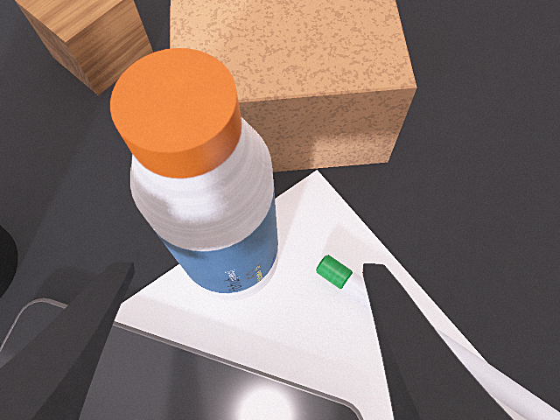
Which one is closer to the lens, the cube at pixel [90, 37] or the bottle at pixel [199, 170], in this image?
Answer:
bottle
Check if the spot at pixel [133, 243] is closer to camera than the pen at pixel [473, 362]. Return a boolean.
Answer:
false
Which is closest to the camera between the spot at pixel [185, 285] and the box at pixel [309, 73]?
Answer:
box at pixel [309, 73]
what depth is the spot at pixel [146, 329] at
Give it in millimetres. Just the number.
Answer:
210
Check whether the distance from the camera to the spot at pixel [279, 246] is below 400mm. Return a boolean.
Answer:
true
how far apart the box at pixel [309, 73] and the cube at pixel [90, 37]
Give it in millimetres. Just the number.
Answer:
120
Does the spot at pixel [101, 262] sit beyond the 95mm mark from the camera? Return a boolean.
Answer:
true
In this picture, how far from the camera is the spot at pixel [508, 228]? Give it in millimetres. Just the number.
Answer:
226
